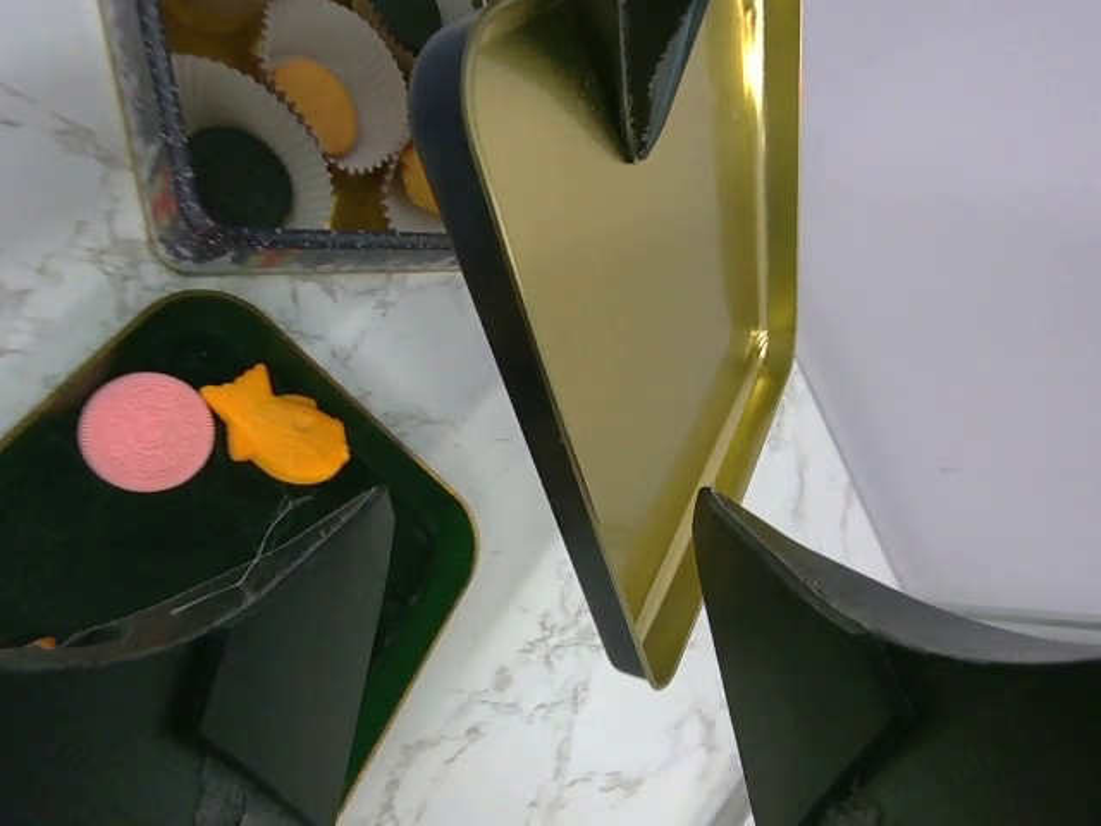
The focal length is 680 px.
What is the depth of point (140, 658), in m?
0.06
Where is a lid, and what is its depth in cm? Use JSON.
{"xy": [632, 284], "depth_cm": 18.8}
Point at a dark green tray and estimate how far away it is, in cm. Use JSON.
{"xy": [78, 567], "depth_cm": 23.4}
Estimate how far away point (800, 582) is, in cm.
9.2
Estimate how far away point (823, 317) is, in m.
0.62
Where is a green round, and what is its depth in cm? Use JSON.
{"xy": [243, 181], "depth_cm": 27.7}
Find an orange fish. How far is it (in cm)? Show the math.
Pixel: (281, 434)
Edge pixels: (211, 386), (334, 474)
Span in the image = sqrt((334 - 211)**2 + (474 - 386)**2) = 151 px
Actual span ~ 6.0 cm
Distance = focal length * actual span / span in the image = 680 * 6.0 / 151 = 27.0 cm
